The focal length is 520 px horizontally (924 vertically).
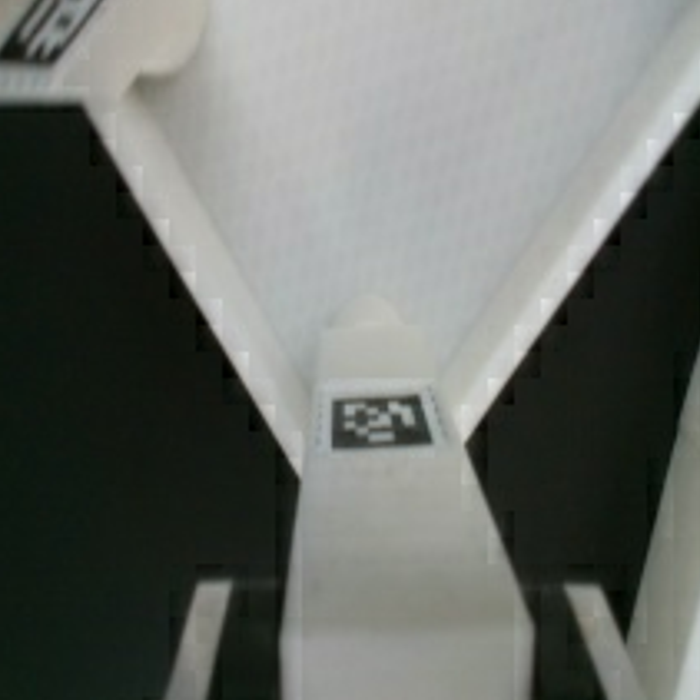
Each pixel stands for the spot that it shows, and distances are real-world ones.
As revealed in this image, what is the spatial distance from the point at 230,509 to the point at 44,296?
0.078 metres

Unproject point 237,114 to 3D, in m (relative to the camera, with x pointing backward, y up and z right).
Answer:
(-0.178, 0.045, -0.038)

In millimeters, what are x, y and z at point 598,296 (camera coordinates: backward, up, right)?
(-187, 11, 89)

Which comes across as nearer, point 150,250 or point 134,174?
point 134,174

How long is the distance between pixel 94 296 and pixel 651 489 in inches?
8.24

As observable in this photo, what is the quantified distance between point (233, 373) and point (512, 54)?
0.116 metres

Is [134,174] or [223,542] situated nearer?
[134,174]

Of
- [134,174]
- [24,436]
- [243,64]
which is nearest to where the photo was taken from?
[134,174]

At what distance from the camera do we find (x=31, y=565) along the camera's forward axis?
0.205m

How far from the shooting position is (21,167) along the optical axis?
0.183m

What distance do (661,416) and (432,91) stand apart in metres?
0.109

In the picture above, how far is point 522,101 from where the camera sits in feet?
0.581

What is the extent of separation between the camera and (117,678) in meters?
0.212

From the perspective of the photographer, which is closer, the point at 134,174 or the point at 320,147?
the point at 134,174

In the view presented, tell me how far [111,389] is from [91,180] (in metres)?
0.042

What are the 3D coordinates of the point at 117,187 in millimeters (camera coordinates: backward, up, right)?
(-183, 32, -80)

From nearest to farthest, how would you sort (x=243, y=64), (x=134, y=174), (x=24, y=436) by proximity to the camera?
(x=134, y=174), (x=243, y=64), (x=24, y=436)

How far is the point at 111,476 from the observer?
199mm

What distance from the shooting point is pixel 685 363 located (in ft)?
0.623

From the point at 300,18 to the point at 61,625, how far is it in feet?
0.525

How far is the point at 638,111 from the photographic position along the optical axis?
0.568ft

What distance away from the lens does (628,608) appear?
205 mm

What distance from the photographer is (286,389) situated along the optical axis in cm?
17.4
